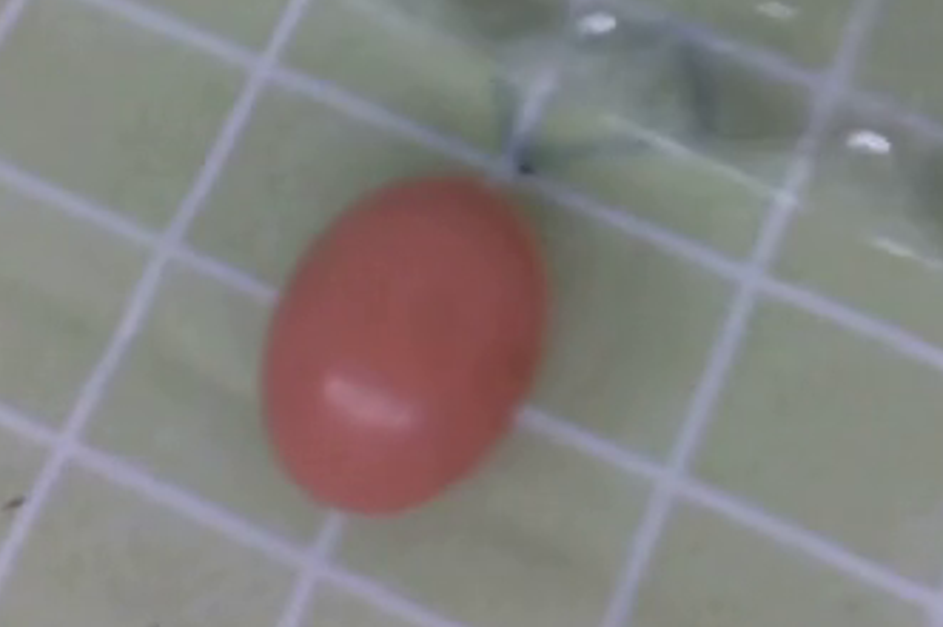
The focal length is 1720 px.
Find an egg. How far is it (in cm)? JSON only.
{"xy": [403, 343], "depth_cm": 26.1}
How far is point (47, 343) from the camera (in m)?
0.301
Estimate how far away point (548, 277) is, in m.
0.305
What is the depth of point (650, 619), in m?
0.287
